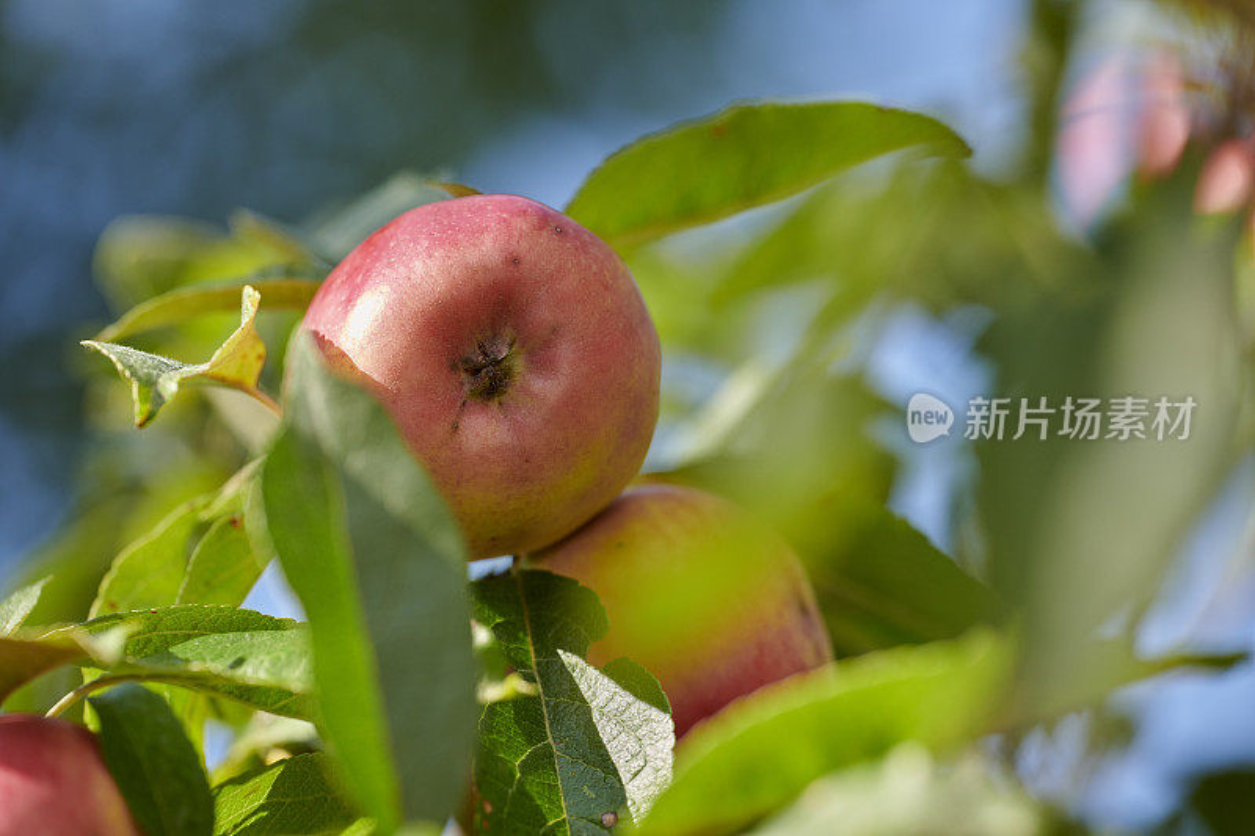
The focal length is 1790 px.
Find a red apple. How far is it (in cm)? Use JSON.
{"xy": [501, 361], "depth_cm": 31.9}
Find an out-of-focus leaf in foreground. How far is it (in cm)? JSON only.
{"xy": [1109, 480], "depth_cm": 27.3}
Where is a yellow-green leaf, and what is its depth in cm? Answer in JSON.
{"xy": [742, 162], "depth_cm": 37.1}
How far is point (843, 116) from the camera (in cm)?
35.9
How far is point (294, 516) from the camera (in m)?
0.250
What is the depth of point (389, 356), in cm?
31.1
